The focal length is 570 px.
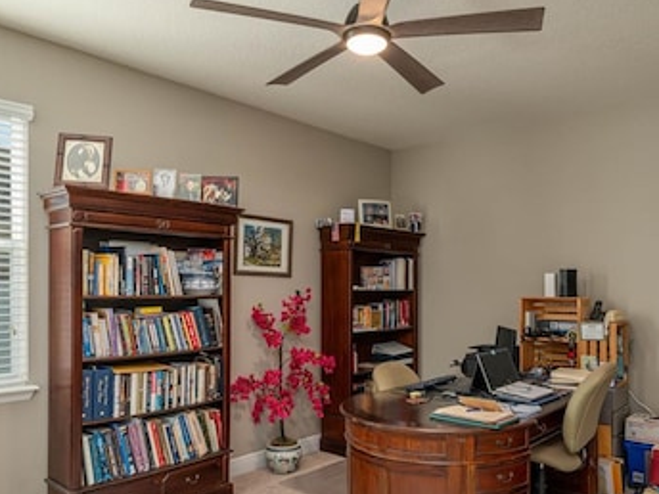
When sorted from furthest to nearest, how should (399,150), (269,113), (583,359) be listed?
(399,150) > (269,113) > (583,359)

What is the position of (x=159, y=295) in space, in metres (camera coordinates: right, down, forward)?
(-1.01, 0.30, 3.45)

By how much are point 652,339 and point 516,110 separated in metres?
2.01

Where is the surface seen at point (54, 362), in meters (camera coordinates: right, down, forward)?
(-1.54, 0.66, 3.23)

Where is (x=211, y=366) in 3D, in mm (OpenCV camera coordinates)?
(-759, 787, 3673)

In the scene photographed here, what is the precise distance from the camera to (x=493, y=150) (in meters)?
4.98

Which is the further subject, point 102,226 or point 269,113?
point 269,113

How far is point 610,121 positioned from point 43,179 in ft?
12.8

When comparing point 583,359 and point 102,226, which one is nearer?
point 102,226

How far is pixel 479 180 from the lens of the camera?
5052 mm

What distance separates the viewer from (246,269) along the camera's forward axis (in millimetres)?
4379

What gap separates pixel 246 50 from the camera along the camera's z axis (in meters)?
3.50

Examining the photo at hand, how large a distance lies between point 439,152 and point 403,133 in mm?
467

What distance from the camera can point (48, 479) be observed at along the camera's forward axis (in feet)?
10.5

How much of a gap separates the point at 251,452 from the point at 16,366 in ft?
5.98

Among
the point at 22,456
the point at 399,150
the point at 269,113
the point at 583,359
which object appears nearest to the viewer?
the point at 22,456

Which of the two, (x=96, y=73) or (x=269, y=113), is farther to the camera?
(x=269, y=113)

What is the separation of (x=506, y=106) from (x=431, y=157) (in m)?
1.16

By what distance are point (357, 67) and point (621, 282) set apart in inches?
97.9

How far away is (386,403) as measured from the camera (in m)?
2.92

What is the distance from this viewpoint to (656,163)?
13.3ft

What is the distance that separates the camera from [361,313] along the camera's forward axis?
483cm

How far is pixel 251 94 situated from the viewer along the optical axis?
14.0 feet
